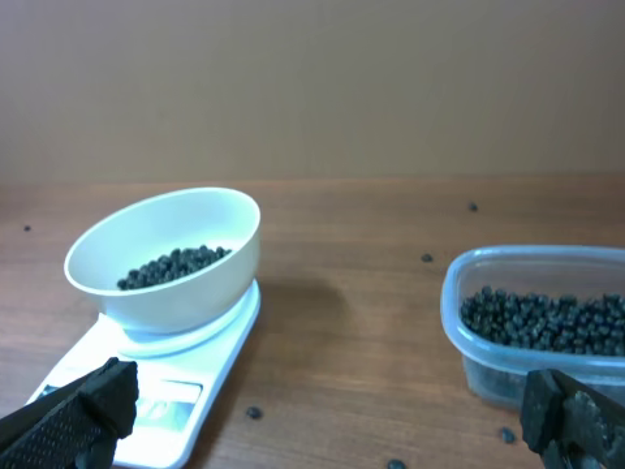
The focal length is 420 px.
<question>The white scale at x=184, y=360: still ahead of the fingertips after they advance 40 centimetres in the direction they face? Return a boolean.</question>
<answer>false</answer>
<question>The white bowl at x=207, y=215: still ahead of the fingertips after they advance 77 centimetres in the direction they face? Return a boolean.</question>
<answer>false</answer>
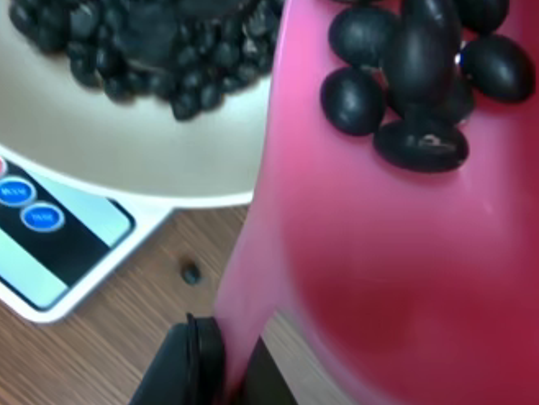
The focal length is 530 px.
<question>The scale at x=36, y=236: still ahead of the fingertips after they advance 20 centimetres in the direction they face? Return a boolean.</question>
<answer>false</answer>
